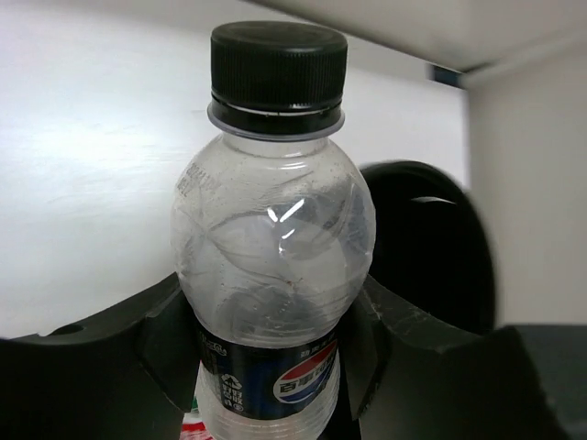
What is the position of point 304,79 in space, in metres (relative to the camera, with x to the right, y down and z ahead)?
(0.004, -0.029, 0.073)

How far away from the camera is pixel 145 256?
43.0cm

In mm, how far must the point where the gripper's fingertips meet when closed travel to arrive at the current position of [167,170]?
337

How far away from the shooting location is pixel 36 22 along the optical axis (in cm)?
37.4

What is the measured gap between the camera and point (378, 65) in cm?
64.0

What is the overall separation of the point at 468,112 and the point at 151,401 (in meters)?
0.88

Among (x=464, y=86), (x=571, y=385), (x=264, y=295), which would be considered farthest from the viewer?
(x=464, y=86)

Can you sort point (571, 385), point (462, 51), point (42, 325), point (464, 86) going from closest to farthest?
point (571, 385), point (42, 325), point (462, 51), point (464, 86)

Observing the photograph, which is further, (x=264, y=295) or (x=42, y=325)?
(x=42, y=325)

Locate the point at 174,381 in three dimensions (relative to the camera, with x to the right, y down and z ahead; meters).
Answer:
(-0.031, 0.045, 0.101)

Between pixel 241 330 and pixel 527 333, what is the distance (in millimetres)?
66

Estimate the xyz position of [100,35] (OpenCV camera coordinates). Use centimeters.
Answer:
(-21.2, -21.4, 40.6)

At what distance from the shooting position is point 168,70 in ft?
1.46

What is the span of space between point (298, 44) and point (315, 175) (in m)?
0.03

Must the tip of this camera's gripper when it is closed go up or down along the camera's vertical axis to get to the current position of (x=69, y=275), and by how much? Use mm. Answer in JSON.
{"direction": "down", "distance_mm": 40}

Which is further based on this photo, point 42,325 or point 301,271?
point 42,325

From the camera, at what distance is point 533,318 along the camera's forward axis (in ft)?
2.39

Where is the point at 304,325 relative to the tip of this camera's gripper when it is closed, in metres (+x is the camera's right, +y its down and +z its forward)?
(0.010, 0.009, -0.060)

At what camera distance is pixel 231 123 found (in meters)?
0.08

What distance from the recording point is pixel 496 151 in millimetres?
771

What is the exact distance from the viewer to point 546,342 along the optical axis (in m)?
0.03

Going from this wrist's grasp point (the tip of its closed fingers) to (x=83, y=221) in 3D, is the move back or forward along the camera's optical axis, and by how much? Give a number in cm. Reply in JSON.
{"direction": "forward", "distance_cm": 24.6}

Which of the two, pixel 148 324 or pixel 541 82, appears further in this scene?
pixel 541 82

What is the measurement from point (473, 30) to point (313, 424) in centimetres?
68.0

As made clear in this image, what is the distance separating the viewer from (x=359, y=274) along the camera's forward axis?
97 millimetres

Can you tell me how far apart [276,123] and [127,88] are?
41.4cm

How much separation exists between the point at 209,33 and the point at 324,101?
1.543ft
